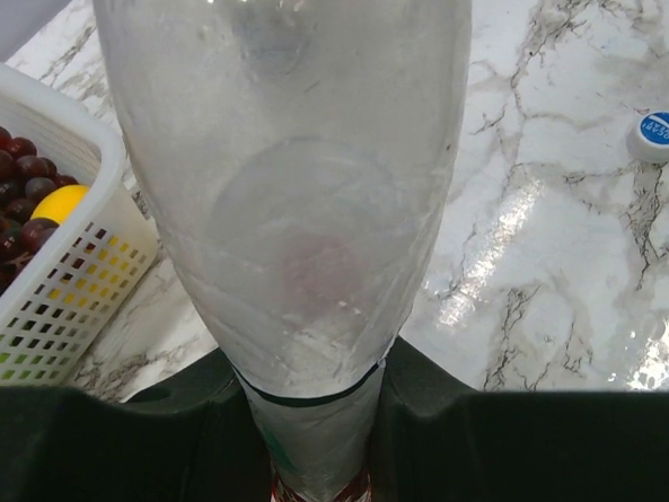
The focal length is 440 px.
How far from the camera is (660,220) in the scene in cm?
26.0

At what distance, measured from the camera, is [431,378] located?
0.271 ft

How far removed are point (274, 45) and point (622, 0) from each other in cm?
39.8

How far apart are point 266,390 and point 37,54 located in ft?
1.915

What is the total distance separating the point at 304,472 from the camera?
90 mm

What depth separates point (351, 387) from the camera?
2.84 inches

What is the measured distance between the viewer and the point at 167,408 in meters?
0.058

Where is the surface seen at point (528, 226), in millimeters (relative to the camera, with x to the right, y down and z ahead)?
(124, -16, 279)

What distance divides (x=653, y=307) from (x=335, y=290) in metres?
0.256

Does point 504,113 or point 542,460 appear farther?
point 504,113

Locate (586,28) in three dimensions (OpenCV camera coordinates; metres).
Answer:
(0.191, -0.168, 0.329)

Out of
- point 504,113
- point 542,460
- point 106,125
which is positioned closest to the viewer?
point 542,460

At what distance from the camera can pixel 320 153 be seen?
2.16 inches

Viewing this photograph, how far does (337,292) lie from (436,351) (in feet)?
0.709

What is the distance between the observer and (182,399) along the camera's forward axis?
2.74 inches

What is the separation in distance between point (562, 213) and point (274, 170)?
0.269 m

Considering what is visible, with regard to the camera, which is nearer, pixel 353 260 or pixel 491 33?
pixel 353 260

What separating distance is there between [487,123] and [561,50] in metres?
0.084

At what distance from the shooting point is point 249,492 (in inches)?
3.11

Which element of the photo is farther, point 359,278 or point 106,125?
point 106,125

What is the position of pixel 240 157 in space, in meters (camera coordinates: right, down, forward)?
(-0.011, -0.012, 0.055)

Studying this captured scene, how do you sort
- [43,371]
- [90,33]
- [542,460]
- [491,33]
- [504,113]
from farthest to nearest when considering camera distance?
[90,33], [491,33], [504,113], [43,371], [542,460]

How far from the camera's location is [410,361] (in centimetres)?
9.2
